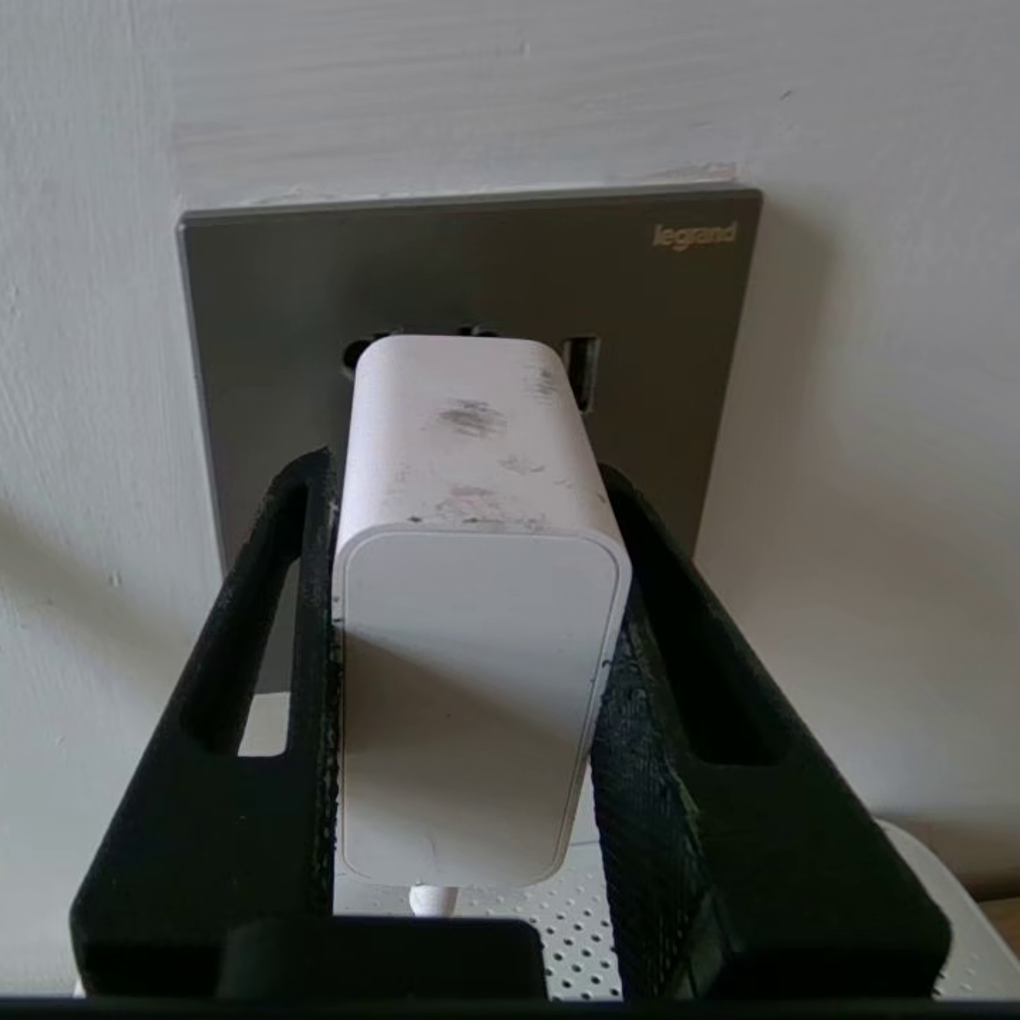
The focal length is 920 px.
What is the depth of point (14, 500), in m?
0.158
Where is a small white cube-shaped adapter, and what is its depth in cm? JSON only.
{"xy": [480, 561], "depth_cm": 9.2}
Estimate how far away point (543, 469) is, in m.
0.100
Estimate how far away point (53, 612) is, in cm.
17.0
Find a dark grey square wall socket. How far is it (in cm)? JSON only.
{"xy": [601, 274], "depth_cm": 14.0}
